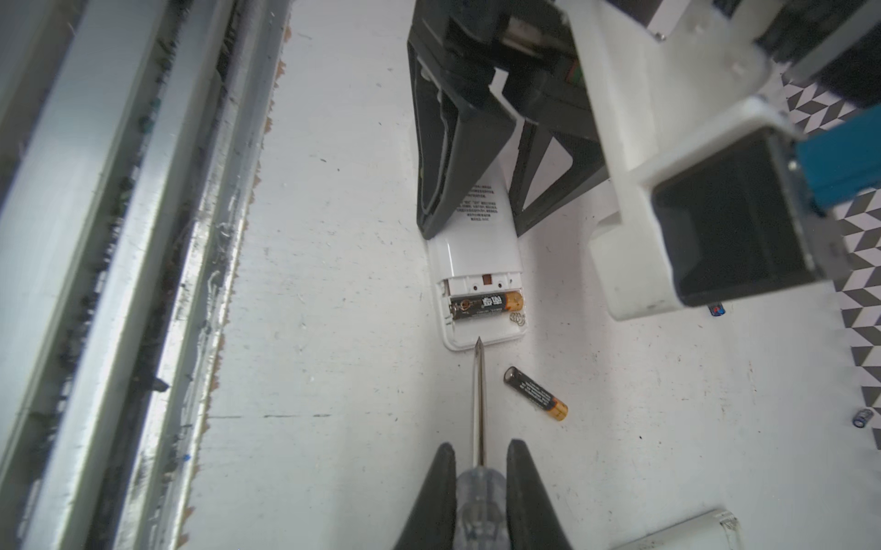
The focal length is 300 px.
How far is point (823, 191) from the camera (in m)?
0.063
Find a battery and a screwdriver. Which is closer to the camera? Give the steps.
Battery: pixel (518, 381), depth ≈ 17.1 cm
Screwdriver: pixel (482, 520), depth ≈ 6.4 cm
Depths: 6.4 < 17.1
Closer: screwdriver
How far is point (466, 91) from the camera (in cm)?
9.8
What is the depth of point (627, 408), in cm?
21.1
